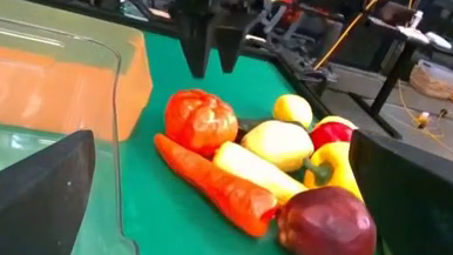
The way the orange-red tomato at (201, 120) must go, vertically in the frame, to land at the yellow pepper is down.
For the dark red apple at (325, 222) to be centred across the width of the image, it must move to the left.
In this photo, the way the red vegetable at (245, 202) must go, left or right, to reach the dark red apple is right.
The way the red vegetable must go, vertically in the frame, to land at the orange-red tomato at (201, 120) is up.
